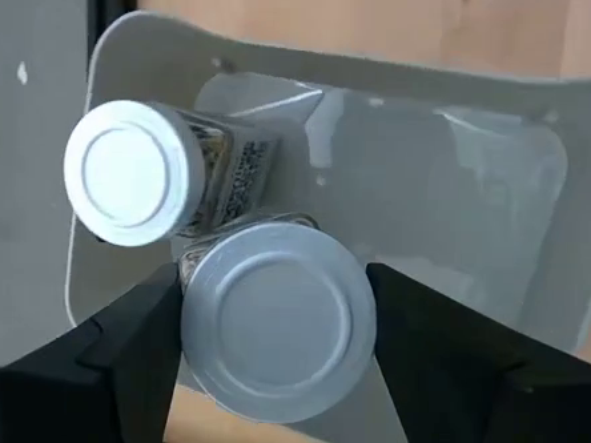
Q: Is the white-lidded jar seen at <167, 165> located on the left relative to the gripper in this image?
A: yes
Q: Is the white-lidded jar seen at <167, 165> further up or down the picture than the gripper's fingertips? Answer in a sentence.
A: The white-lidded jar seen at <167, 165> is further up in the picture.
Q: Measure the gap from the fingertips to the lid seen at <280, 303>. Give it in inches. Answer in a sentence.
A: The gap from the gripper tips to the lid seen at <280, 303> is around 0.8 in.
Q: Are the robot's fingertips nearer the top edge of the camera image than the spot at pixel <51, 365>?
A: Yes.
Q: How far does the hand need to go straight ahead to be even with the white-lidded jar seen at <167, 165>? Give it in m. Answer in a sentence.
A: Counting only the direction the gripper points, the white-lidded jar seen at <167, 165> is ahead of the jaw tips by 0.022 m.
